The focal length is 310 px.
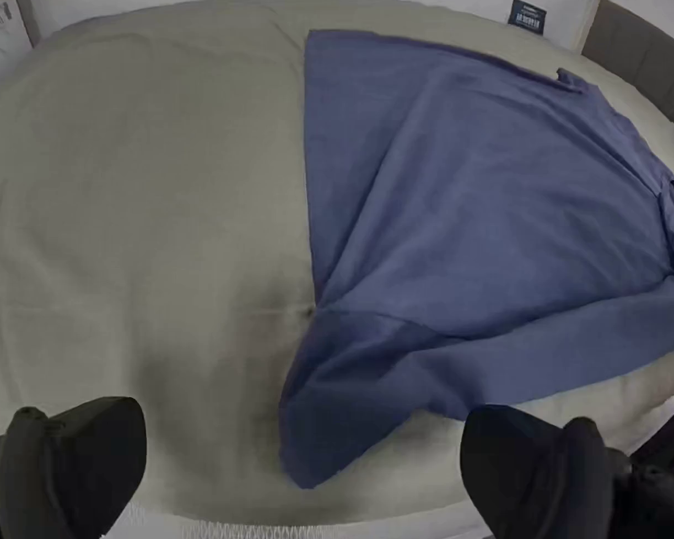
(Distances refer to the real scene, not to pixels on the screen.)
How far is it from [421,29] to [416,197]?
1.679 feet

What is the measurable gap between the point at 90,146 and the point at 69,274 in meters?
0.147

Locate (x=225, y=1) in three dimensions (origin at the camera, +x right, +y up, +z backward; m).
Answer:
(-0.273, 0.704, -0.582)

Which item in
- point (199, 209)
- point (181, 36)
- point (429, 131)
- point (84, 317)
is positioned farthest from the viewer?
point (181, 36)

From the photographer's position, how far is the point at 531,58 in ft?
1.693

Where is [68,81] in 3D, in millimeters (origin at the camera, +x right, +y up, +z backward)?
(-409, 294, -300)

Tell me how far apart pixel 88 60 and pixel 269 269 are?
56.5 cm

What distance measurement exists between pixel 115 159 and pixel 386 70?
297 mm

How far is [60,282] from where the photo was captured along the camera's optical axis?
143mm

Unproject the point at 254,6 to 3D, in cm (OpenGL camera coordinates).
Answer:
(-17.0, 59.3, -52.1)

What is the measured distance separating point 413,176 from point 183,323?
0.181 meters

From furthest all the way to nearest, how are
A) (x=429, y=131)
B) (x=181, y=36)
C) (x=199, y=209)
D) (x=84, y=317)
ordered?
1. (x=181, y=36)
2. (x=429, y=131)
3. (x=199, y=209)
4. (x=84, y=317)

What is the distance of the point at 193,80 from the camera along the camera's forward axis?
0.278 metres

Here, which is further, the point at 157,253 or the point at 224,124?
the point at 224,124

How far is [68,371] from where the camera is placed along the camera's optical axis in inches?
4.64

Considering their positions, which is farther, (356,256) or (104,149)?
(104,149)

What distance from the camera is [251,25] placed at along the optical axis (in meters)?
0.411

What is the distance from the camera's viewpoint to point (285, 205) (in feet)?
0.620

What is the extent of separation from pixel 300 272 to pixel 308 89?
0.206 meters

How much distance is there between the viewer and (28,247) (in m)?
0.153

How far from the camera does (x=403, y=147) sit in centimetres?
23.0

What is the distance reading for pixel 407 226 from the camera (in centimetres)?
19.6

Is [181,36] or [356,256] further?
[181,36]
